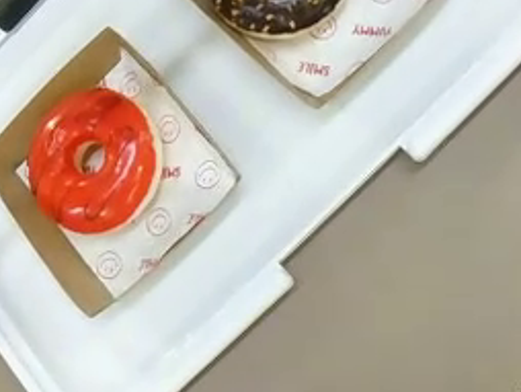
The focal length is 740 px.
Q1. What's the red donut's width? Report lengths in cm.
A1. 8.9 cm.

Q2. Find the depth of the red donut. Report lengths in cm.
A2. 46.5 cm.

